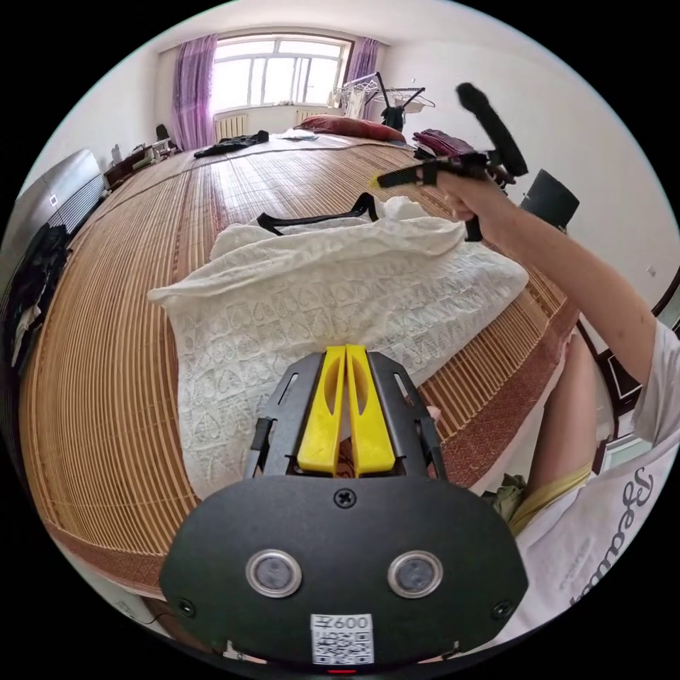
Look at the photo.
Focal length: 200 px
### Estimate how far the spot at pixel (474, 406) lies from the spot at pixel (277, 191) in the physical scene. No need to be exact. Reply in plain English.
It's about 777 mm.

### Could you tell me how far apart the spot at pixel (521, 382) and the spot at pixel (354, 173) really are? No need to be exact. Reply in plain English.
964 mm or so.

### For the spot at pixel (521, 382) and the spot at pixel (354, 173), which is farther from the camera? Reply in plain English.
The spot at pixel (354, 173) is further away.

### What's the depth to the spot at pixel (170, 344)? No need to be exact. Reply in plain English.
It's 252 mm away.

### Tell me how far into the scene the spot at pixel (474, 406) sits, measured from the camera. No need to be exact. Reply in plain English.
273 mm.

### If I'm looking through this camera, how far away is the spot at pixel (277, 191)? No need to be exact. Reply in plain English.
Its depth is about 512 mm.

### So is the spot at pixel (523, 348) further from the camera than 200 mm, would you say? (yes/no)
yes

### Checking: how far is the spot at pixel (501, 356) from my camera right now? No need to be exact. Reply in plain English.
Depth: 328 mm.

